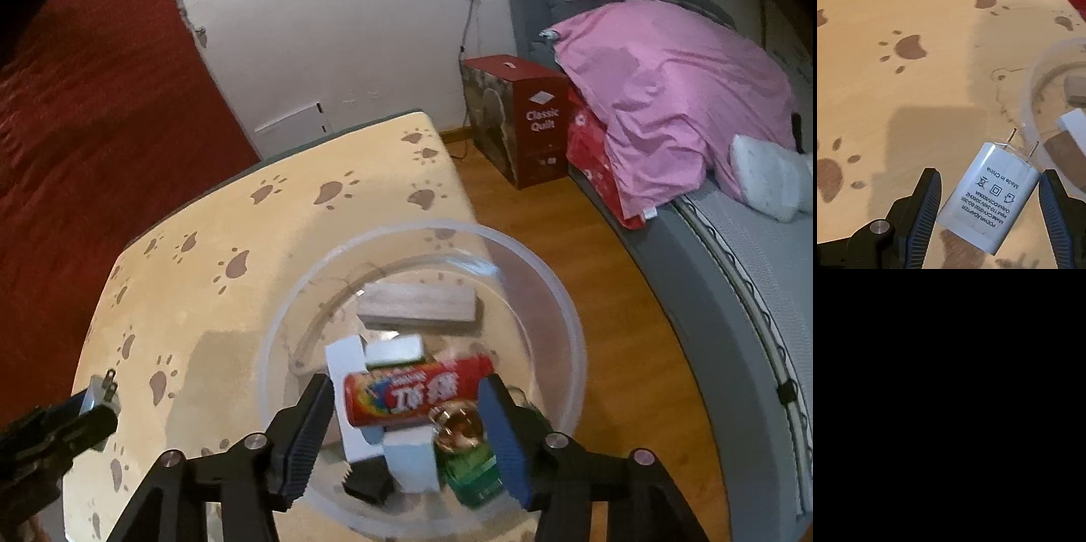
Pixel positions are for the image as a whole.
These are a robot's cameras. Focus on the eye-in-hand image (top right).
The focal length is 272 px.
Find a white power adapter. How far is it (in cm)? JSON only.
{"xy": [990, 198], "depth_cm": 10.7}
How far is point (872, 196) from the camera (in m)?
0.221
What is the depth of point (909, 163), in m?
0.243
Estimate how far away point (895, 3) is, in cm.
35.8
